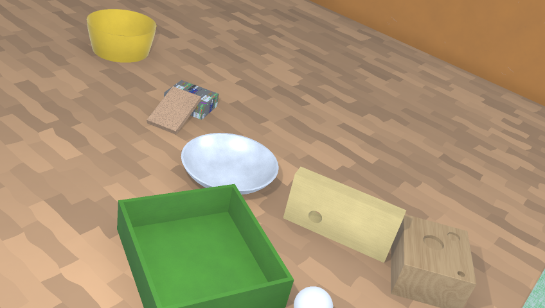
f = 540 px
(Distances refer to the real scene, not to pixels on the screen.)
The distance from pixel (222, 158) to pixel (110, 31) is 17 in.
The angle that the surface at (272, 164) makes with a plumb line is 33°.
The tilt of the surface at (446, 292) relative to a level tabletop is 90°.
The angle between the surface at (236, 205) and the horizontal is 90°.
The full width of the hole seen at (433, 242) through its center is 1 in.
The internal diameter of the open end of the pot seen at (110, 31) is 5 in.
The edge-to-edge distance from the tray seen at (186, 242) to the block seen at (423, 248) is 5 in.
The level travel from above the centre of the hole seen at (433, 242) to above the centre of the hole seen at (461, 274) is 2 in.
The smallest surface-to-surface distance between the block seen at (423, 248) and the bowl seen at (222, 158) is 7 in.
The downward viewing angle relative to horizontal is 34°.
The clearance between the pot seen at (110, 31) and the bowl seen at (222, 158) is 11 in.
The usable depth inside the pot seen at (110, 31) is 2 in.
